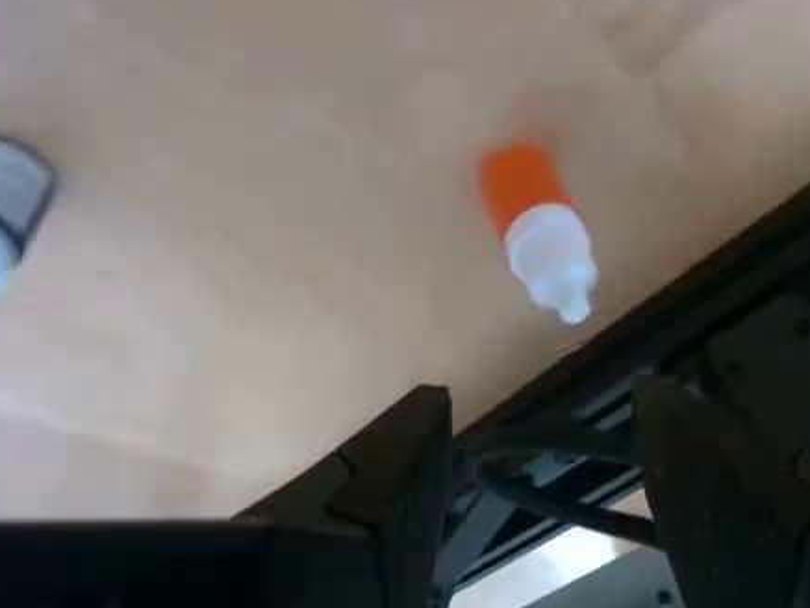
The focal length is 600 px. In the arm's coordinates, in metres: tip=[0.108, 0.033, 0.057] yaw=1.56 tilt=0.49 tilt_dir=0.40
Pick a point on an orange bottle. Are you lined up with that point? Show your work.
Orange bottle: pixel (534, 228)
Where the gripper would land: (494, 247)
Offset right in the image ≈ 0.007 m
Offset up in the image ≈ 0.009 m
Image right, in the arm's axes = (cos(yaw), sin(yaw)) = (cos(1.56), sin(1.56)) = (0.011, 1.000)
Image up, in the arm's axes = (-sin(yaw), cos(yaw)) = (-1.000, 0.011)
Move = offset right * image right + offset up * image up = 0.007 * (0.011, 1.000) + 0.009 * (-1.000, 0.011) = (-0.009, 0.007) m
Goal = tip + move = (0.108, 0.033) + (-0.009, 0.007) = (0.099, 0.040) m
Length of the move = sqrt((-0.009)^2 + 0.007^2) = 0.011 m
Lined up (within 0.02 m)? 0.011 < 0.02, so yes
